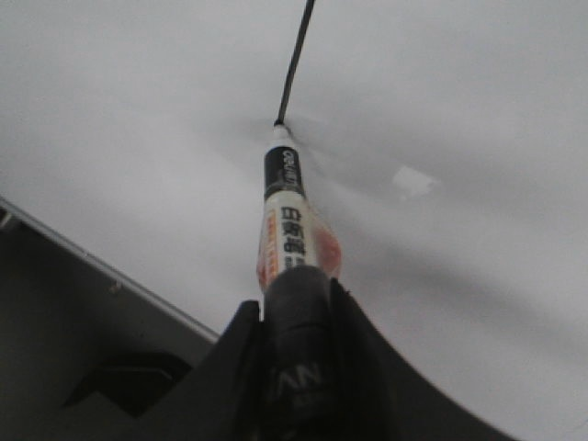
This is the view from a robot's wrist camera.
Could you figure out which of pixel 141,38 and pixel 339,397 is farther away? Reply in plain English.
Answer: My answer is pixel 141,38.
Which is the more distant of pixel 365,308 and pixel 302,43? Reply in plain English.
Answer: Pixel 365,308 is more distant.
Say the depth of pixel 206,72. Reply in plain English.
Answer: Estimated at 21.1 centimeters.
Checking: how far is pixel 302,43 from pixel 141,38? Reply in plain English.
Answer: roughly 9.0 centimeters
